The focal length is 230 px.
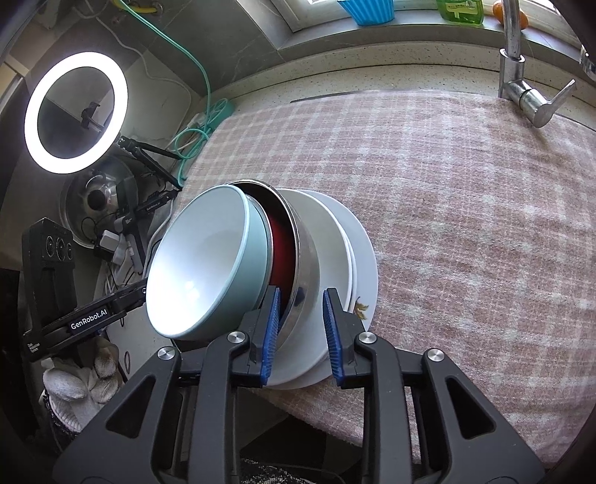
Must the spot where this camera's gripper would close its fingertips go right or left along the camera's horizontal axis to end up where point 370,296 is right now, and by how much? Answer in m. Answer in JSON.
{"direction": "right", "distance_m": 0.054}

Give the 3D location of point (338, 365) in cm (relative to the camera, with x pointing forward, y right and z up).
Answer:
(6.9, 1.4, -4.4)

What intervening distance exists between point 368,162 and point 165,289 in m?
0.233

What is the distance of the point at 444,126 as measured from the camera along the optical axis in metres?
0.205

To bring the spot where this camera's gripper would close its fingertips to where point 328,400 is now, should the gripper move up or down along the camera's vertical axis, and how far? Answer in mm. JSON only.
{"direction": "down", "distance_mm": 116}

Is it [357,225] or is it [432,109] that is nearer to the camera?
[357,225]

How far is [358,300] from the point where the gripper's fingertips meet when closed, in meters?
0.063

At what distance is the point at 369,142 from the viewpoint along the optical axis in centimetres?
24.7

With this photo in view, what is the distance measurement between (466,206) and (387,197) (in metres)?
0.081

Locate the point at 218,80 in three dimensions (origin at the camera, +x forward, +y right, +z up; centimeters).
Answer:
(52.1, -23.1, 45.0)

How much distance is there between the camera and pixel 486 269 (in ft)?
0.481

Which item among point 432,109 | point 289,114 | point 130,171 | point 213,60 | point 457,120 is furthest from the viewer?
point 130,171

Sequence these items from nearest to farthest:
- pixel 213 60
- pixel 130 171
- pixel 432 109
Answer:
pixel 432 109, pixel 213 60, pixel 130 171

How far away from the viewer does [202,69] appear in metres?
0.385

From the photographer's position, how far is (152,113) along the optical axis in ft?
1.632

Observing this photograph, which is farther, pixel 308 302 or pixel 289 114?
pixel 289 114

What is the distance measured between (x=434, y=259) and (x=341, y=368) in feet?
0.497

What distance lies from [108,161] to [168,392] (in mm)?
825

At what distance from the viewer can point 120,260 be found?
49.8 cm

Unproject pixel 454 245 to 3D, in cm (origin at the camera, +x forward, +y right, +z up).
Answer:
(16.9, 13.7, -0.8)

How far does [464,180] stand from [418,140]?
0.070 m

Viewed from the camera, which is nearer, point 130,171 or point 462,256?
point 462,256

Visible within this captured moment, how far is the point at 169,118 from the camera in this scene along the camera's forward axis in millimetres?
547

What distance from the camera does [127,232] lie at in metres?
0.420

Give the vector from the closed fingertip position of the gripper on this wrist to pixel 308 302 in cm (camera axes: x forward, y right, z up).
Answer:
(1.2, 0.5, -0.5)

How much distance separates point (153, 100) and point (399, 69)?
0.640 metres

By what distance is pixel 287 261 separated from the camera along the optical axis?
0.126m
